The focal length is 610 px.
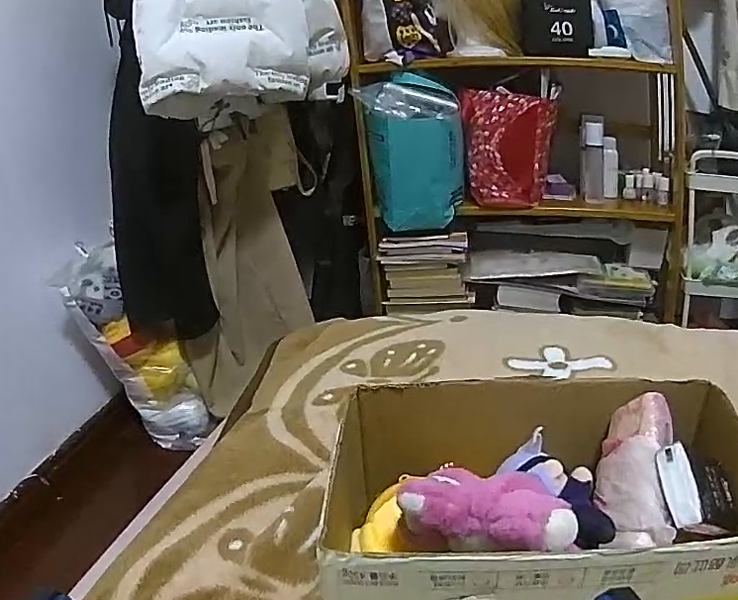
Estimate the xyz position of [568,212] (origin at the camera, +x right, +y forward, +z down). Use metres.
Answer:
(0.422, 1.253, -0.198)

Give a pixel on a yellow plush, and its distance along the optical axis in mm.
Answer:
(380, 528), 333 mm

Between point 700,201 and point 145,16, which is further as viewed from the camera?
point 700,201

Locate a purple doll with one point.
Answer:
(541, 466)

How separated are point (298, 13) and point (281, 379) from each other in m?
0.664

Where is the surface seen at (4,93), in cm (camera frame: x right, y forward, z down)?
(-70.3, 101.5, -44.7)

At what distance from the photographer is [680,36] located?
1059mm

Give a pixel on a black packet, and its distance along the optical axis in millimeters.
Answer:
(724,496), 295 millimeters

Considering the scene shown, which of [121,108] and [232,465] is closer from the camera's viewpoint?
[232,465]

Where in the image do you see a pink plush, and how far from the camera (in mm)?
(482, 511), 266 mm

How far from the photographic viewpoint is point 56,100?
115.0cm

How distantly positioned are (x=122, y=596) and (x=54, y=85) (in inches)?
45.08

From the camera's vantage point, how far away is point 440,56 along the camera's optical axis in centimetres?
120.8

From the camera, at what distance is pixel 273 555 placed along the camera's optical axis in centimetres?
39.5

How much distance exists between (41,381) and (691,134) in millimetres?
1468

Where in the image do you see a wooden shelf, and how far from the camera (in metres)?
(520,215), 1.271 metres

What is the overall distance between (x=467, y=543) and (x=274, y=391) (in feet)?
1.333

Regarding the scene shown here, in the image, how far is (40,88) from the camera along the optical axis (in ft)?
3.616

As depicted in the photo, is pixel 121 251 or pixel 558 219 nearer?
pixel 121 251

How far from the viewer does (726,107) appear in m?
1.222

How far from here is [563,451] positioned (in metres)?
0.383

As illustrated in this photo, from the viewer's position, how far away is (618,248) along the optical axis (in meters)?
1.323
